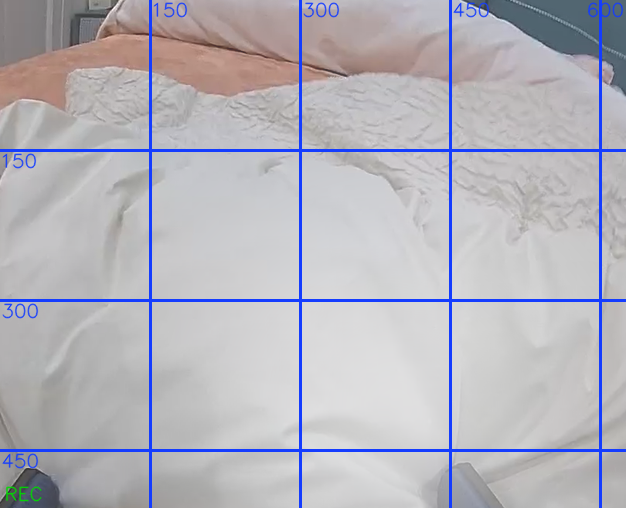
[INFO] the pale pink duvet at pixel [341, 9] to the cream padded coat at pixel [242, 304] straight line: 82 cm.
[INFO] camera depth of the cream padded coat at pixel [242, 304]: 10 cm.
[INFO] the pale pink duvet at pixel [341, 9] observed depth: 78 cm.
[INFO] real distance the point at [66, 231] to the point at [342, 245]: 7 cm.
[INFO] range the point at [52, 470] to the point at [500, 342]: 11 cm.
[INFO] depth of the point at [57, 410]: 9 cm.
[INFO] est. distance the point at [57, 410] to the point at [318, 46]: 83 cm.
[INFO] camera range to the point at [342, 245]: 11 cm.
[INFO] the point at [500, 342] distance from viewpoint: 11 cm.
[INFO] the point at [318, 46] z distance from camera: 81 cm.
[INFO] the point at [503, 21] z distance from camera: 80 cm.
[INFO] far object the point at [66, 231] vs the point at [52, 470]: The point at [66, 231].
